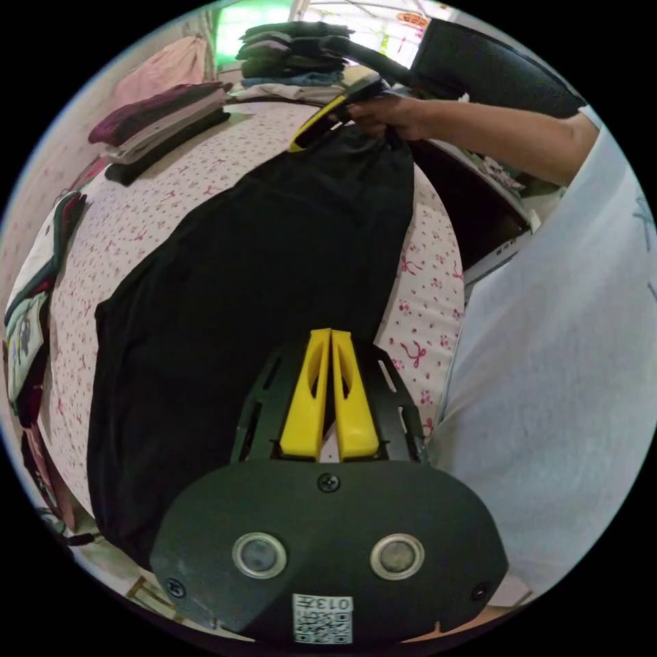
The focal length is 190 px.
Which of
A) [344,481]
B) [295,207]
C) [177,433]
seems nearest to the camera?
[344,481]

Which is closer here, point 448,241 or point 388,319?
point 388,319

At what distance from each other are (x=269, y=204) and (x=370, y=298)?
0.202 m

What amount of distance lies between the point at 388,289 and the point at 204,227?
0.268 m

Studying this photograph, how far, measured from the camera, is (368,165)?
12.35 inches

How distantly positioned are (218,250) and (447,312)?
1.092ft

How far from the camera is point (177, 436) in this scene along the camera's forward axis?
6.22 inches

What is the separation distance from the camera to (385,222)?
265 millimetres

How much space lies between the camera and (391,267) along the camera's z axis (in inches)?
9.40

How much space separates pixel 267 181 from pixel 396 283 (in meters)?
0.271

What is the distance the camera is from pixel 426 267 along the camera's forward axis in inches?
10.65

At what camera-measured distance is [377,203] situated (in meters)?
0.278

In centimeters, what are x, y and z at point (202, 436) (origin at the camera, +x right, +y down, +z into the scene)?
(-13.9, 11.2, 16.3)

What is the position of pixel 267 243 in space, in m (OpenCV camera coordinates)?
(-0.080, -0.114, 0.223)

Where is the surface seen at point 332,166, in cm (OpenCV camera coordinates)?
(0.4, -32.6, 29.4)

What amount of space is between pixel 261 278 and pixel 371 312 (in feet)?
0.440

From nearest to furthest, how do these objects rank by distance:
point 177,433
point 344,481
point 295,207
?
point 344,481, point 177,433, point 295,207

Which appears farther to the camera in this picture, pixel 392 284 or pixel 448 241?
pixel 448 241

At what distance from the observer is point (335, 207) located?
0.259m

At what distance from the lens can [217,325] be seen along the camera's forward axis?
193 millimetres

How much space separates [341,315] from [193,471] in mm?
256

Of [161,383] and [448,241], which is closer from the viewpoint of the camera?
[161,383]

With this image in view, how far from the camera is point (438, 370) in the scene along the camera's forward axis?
0.768ft
